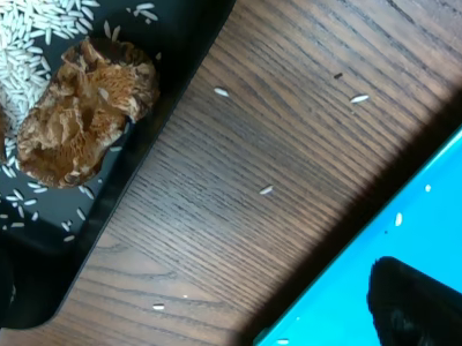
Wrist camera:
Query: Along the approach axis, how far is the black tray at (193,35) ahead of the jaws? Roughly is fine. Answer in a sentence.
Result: The along-axis distance from the fingertips to the black tray at (193,35) works out to 3 inches.
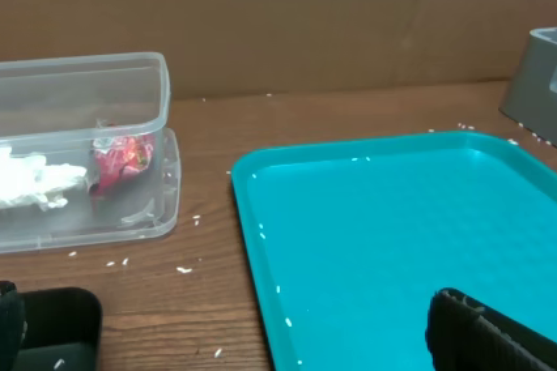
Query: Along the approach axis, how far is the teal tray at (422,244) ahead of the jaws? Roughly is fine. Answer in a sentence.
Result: The along-axis distance from the fingertips to the teal tray at (422,244) works out to 8 inches.
